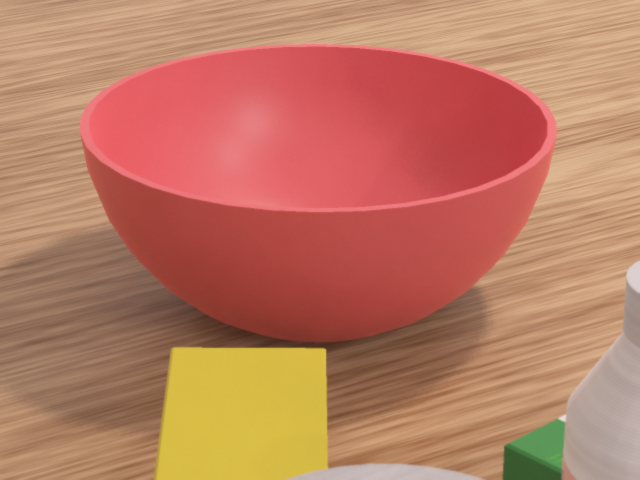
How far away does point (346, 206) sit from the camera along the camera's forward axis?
0.768 meters

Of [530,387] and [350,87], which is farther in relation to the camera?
[350,87]

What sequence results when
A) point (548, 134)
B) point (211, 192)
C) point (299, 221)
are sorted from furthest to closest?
point (211, 192) > point (548, 134) > point (299, 221)

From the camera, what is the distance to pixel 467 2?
1.045 metres

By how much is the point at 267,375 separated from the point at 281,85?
0.215 meters

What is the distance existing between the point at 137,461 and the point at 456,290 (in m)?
0.123

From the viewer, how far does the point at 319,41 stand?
986 mm

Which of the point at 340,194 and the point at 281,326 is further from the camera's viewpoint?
the point at 340,194

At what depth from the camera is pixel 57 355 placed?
2.248ft

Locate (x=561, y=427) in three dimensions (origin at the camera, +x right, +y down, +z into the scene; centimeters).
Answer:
(6.8, 5.3, 58.8)

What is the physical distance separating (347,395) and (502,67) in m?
0.328

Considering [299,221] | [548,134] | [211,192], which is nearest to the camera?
[299,221]

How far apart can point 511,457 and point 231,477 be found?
0.090 m

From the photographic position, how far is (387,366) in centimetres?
68.0

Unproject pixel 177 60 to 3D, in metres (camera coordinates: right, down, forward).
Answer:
(-0.052, -0.065, 0.755)

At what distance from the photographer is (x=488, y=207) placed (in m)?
0.651

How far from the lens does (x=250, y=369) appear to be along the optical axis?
58.3 cm

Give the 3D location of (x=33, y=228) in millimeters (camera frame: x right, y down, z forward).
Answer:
(-107, -4, 781)

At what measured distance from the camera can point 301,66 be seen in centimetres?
77.2

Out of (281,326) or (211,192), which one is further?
(211,192)

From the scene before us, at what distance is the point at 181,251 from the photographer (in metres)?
0.653

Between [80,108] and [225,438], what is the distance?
0.377m

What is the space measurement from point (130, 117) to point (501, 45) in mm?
294
